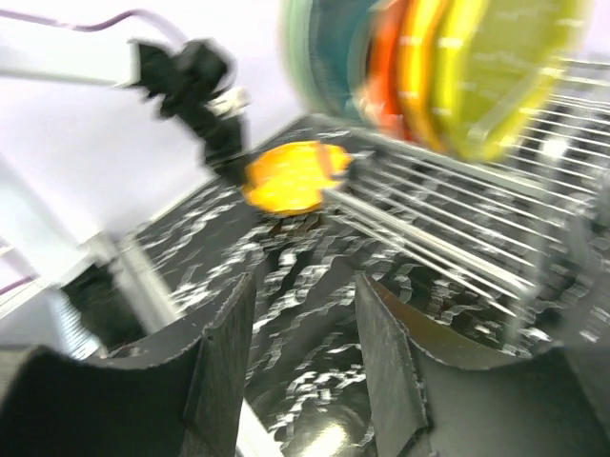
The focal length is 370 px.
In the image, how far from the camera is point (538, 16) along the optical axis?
299 mm

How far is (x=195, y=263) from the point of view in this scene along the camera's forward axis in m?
0.641

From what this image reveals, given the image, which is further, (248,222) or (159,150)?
(159,150)

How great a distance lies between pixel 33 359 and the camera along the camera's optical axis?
3.4 cm

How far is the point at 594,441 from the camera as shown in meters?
0.031

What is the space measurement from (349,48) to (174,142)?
542 mm

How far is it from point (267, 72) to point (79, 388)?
2.995 ft

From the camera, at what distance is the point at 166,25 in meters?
0.697

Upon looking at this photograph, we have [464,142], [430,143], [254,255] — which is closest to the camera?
[464,142]

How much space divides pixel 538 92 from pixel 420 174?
0.297 meters

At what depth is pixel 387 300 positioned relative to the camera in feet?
0.359

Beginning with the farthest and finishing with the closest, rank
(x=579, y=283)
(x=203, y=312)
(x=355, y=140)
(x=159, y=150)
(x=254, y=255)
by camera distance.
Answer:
(x=159, y=150) → (x=355, y=140) → (x=254, y=255) → (x=579, y=283) → (x=203, y=312)

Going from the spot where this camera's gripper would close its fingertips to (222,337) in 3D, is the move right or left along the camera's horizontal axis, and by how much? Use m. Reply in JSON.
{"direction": "left", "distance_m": 0.019}

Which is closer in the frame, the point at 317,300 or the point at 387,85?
the point at 387,85

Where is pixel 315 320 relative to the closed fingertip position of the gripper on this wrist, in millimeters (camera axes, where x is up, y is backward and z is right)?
(-98, -349, 10)

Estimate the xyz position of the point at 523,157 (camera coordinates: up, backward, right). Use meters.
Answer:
(0.118, -0.582, 0.338)

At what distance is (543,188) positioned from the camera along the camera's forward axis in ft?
0.899

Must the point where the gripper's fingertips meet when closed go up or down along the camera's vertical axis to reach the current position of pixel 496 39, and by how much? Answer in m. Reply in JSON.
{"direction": "up", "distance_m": 0.158}

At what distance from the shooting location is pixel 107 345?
53.0 centimetres

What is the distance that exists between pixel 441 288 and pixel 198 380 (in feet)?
1.471

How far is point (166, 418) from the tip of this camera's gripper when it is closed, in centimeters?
9.4

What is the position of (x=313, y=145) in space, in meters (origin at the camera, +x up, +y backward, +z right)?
(0.172, -0.735, 0.008)

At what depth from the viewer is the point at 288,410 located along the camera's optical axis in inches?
16.85

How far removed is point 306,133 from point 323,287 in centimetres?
41.2

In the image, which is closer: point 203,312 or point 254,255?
point 203,312

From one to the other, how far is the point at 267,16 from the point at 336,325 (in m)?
0.684

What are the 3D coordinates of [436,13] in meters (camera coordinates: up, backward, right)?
(0.150, -0.253, 0.087)
